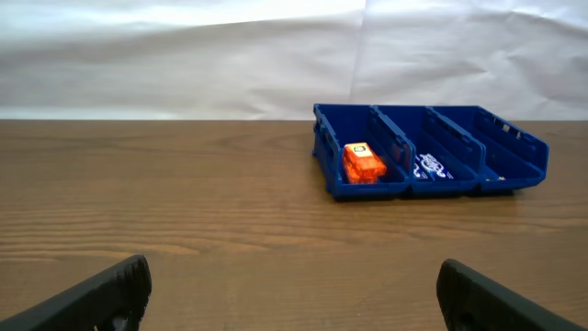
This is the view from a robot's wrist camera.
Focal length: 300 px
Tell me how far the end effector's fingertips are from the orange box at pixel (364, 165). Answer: 0.320 m
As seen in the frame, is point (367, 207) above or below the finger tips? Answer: above
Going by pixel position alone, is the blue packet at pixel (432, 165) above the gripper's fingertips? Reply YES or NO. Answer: YES
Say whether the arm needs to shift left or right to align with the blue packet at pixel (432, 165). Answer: right
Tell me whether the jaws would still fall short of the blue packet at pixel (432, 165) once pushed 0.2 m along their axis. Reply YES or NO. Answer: YES
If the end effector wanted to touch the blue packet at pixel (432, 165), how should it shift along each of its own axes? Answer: 0.182 m to the right, 0.111 m down, 0.313 m forward
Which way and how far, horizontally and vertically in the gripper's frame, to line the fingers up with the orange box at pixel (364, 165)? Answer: 0.083 m to the right, 0.103 m down
